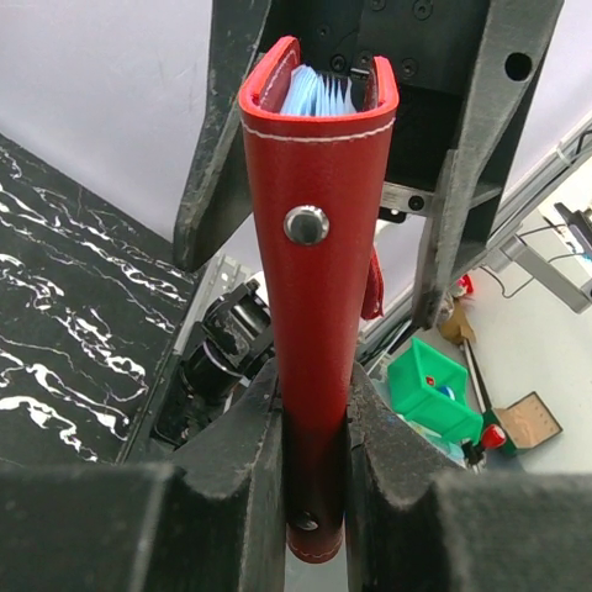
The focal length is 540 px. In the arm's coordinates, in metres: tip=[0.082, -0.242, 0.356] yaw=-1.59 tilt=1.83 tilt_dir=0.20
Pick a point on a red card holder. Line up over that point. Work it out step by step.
Red card holder: at (316, 157)
Spot straight below the gripper: (314, 364)
Error right in the image: about -0.043 m
Error up in the image: about -0.043 m (measured in the arm's xy plane; from this camera angle, the point appears above the landing spot)
Image right, in the arm's axes = (cos(yaw), sin(yaw)) = (cos(-1.59), sin(-1.59)) = (-0.019, -1.000)
Image up, in the arm's axes = (-sin(yaw), cos(yaw)) = (1.000, -0.019)
Move = error right * image right + error up * image up = -0.043 * (-0.019, -1.000) + (-0.043) * (1.000, -0.019) = (-0.042, 0.044) m
Goal = tip + move = (0.082, -0.242) + (-0.042, 0.044) = (0.040, -0.198) m
Length of the move = sqrt((-0.042)^2 + 0.044^2) = 0.061 m
Already lined up (within 0.02 m)? 0.061 >= 0.02, so no
